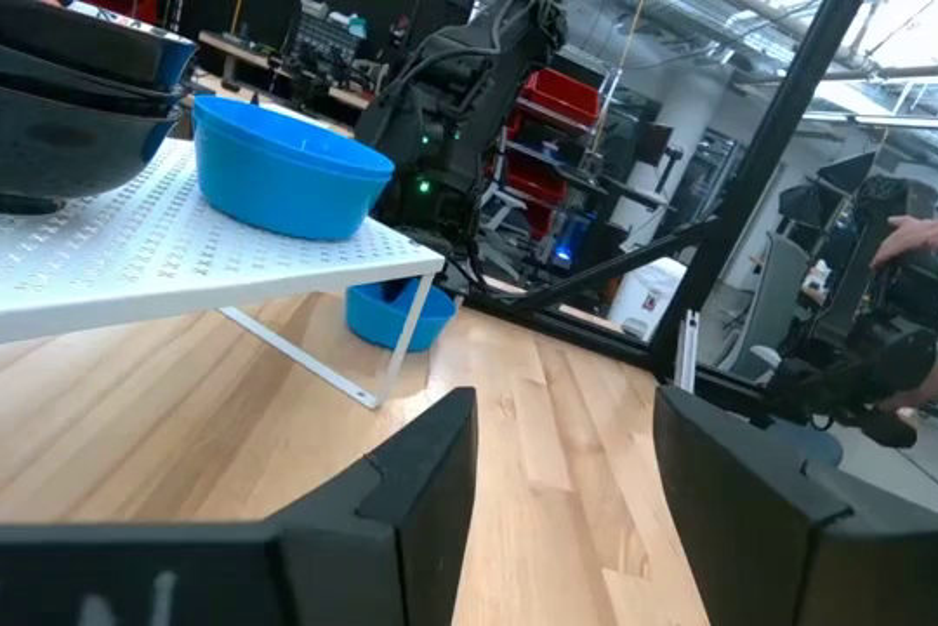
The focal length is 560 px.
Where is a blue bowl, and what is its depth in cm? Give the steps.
Location: (308, 202)
Endpoints: (267, 228), (288, 158)
Apparent size = √((288 - 267)² + (228 - 158)²) = 73 px
Actual size ≈ 4.3 cm
Distance from the camera = focal length · actual size / apparent size = 560 · 4.3 / 73 = 33.0 cm
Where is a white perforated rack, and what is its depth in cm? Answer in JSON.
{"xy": [138, 254], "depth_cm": 23.5}
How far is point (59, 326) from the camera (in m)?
0.186
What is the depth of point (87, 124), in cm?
20.6
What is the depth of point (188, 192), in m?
0.333
